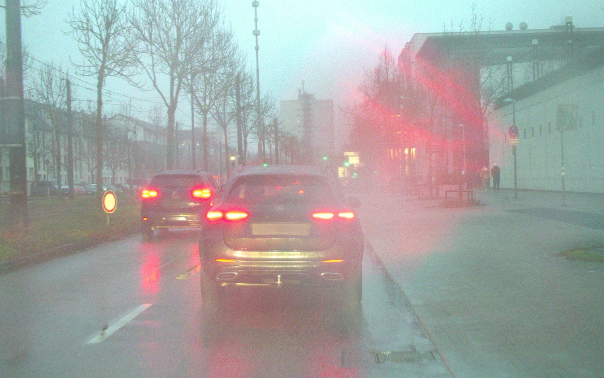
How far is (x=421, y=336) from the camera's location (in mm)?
10529

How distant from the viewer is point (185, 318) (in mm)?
11261

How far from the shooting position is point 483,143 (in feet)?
162

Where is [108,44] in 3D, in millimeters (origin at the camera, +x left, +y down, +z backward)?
(5503, -4018, -31005)

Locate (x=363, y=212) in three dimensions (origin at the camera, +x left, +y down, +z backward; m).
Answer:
(-0.68, 0.29, -11.41)

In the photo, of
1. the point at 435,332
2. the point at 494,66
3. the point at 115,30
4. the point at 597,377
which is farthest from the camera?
the point at 494,66

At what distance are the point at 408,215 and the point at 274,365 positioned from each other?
2.10 m

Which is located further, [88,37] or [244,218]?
[88,37]

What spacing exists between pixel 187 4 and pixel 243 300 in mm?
32999

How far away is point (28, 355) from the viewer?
9.28 metres

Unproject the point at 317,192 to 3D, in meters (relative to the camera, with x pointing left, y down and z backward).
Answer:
(-0.19, 0.08, -11.49)

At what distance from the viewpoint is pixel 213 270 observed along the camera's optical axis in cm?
1139

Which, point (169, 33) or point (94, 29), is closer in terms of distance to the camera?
point (94, 29)

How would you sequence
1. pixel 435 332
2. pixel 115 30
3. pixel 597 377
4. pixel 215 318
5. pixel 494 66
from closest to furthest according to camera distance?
pixel 597 377 → pixel 435 332 → pixel 215 318 → pixel 115 30 → pixel 494 66

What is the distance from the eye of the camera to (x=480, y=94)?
43.3 meters

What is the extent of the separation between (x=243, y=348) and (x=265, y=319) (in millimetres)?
393

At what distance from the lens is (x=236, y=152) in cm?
1141

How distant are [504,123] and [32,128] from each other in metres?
31.6

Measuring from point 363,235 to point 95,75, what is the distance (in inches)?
843

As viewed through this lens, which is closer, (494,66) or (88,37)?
(88,37)

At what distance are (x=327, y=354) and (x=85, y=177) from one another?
18022mm

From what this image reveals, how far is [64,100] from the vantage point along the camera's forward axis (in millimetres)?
69939

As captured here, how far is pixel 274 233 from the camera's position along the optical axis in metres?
11.4
